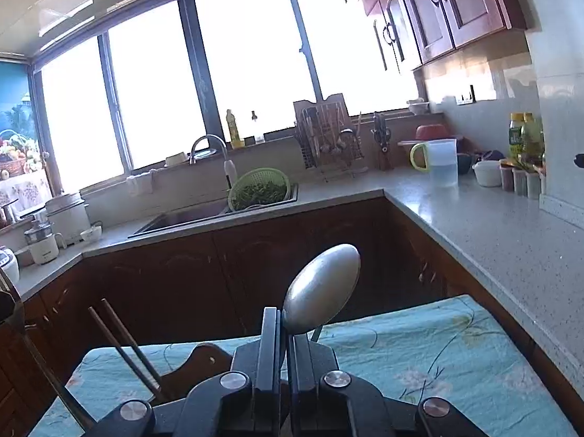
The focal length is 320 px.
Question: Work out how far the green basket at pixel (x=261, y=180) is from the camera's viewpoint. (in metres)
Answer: 1.548

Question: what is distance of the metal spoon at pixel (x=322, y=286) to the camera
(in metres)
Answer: 0.099

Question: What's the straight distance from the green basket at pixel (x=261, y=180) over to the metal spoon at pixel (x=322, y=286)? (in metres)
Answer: 1.477

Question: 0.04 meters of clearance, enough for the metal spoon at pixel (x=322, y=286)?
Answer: yes

